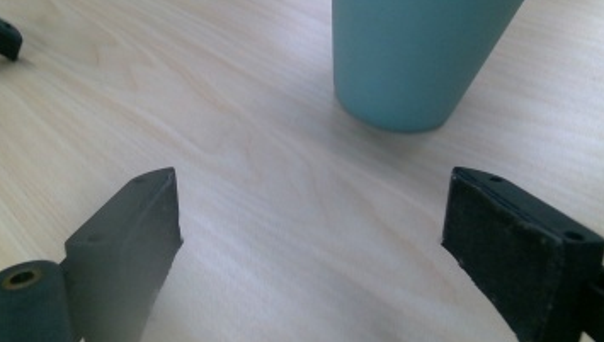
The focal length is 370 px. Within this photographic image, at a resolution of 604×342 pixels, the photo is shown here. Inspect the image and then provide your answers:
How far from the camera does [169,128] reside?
198 mm

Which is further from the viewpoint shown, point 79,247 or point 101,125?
point 101,125

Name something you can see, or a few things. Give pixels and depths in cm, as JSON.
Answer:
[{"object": "cup", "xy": [419, 39], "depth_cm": 14.9}]

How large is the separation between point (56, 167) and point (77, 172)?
0.041 ft

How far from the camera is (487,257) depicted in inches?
3.37

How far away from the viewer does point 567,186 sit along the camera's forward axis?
0.180 meters

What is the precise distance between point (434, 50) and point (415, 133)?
56 millimetres

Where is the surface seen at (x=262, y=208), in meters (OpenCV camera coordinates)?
(-0.018, 0.017, 0.169)

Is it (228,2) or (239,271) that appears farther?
(228,2)

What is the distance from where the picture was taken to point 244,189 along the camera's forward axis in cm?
17.4

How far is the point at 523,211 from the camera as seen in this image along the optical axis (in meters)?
0.077

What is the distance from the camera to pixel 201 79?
0.735ft

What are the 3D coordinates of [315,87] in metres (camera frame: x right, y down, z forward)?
(0.008, -0.050, 0.220)

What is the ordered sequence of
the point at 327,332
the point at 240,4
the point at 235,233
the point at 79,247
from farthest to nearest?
the point at 240,4
the point at 235,233
the point at 327,332
the point at 79,247

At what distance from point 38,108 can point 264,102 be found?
0.134 metres

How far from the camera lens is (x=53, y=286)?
5.6cm

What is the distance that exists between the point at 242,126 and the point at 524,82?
6.66 inches

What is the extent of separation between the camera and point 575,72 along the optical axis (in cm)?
23.3
